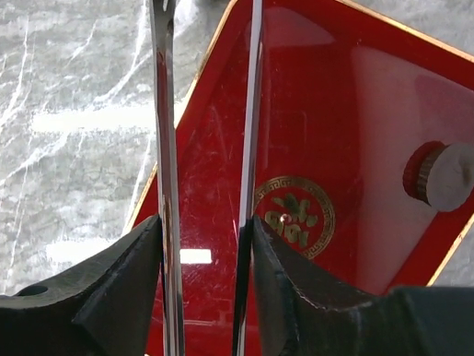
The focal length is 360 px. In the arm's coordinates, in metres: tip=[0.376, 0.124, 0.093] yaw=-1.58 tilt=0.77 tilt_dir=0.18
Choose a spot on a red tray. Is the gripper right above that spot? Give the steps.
Red tray: at (361, 90)
Where the gripper would land: (233, 194)
Offset right in the picture: about 0.073 m
Offset up in the picture: about 0.062 m
Picture right, in the arm's axes = (cos(yaw), sin(yaw)) = (cos(-1.58), sin(-1.58)) = (-0.009, -1.000)
Picture up, in the arm's axes = (-sin(yaw), cos(yaw)) = (1.000, -0.009)
Move = offset right * picture right + offset up * picture up = 0.073 * (-0.009, -1.000) + 0.062 * (1.000, -0.009) = (0.061, -0.074) m
Goal = tip + move = (0.376, 0.124) + (0.061, -0.074) = (0.437, 0.050) m
Length of the move = sqrt(0.061^2 + (-0.074)^2) = 0.096 m
Lined up (within 0.02 m)? 0.096 >= 0.02, so no
